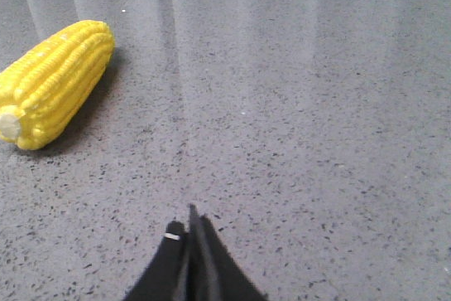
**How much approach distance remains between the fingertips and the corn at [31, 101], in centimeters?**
12.9

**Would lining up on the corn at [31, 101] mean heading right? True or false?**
False

